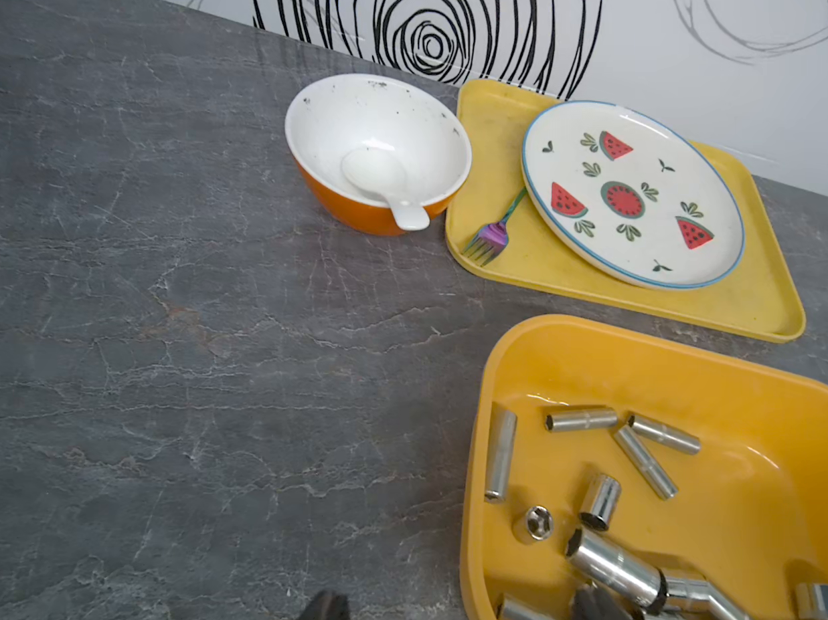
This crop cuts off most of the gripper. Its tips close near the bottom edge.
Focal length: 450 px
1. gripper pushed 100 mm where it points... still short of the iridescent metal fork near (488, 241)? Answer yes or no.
yes
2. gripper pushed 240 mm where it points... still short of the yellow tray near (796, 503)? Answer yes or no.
no
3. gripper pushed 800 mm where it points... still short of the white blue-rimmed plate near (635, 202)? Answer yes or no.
no
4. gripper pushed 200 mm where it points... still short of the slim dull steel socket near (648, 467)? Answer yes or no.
no
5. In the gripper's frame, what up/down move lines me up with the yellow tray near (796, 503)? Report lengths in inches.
down 4.9 in
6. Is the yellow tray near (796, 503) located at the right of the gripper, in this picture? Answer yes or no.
yes
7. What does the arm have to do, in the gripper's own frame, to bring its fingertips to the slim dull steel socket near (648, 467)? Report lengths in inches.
right 4.5 in, down 3.6 in, forward 6.0 in
